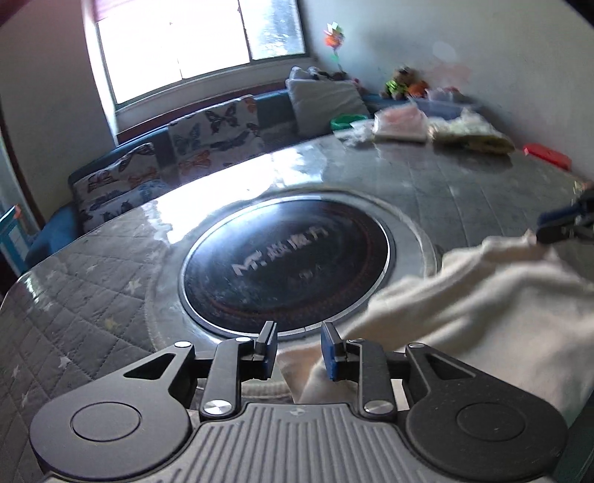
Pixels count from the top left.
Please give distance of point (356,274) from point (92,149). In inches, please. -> ~79.2 inches
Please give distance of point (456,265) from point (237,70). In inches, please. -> ~106.6 inches
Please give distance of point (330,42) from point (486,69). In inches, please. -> ~51.2 inches
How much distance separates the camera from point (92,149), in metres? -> ~1.390 metres
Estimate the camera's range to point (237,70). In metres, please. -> ~2.102 metres
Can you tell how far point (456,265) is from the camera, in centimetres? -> ~20.4 centimetres
